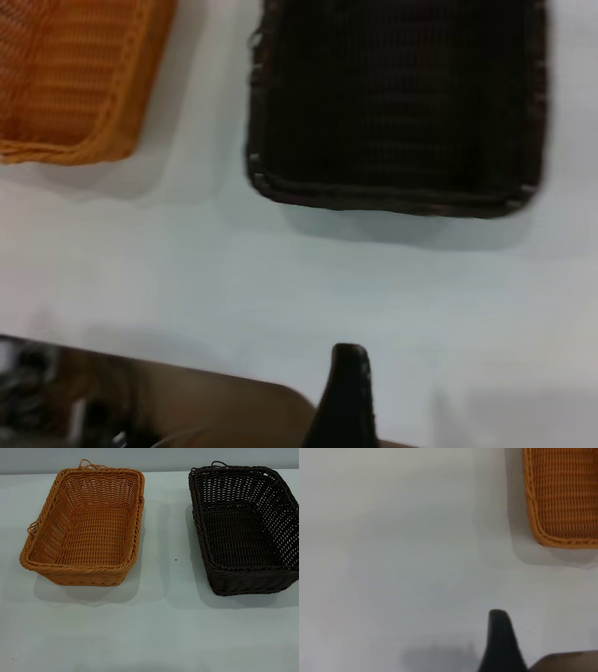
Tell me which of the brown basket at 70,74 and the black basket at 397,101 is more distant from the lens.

brown basket

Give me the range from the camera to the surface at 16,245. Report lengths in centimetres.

53.9

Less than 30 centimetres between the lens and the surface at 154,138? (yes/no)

No.

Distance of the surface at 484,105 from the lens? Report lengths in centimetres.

45.2

